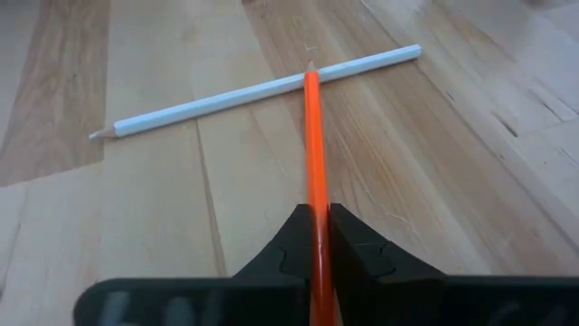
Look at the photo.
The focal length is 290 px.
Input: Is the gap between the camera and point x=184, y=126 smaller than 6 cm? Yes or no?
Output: no
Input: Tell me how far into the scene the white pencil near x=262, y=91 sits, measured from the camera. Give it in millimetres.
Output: Its depth is about 147 mm.
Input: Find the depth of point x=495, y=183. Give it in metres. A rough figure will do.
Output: 0.12 m or so.
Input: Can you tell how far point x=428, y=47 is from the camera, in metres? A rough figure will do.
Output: Approximately 0.17 m.
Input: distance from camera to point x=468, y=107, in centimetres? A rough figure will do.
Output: Point x=468, y=107 sits about 14 cm away.
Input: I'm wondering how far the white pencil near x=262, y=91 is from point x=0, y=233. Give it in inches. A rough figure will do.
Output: I'd say 5 in.
